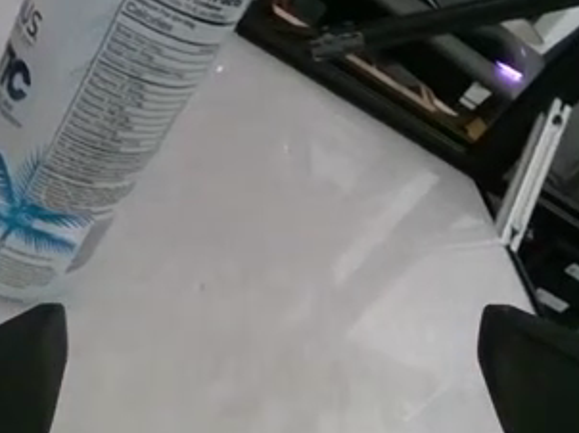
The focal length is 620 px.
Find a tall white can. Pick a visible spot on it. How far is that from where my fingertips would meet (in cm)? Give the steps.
Where the fingertips would meet: pixel (269, 330), depth ≈ 11.0 cm
Tall white can: pixel (96, 83), depth ≈ 16.4 cm
Forward = object depth − fingertip depth = 16.4 − 11.0 = 5.4 cm
Right of the fingertips ≈ -4.1 cm
Down from the fingertips ≈ -5.6 cm
Distance = √(forward² + right² + down²) = √(5.4² + (-4.1)² + (-5.6)²) = 8.8 cm
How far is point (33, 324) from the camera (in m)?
0.094
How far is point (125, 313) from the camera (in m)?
0.253
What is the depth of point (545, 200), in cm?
65.4
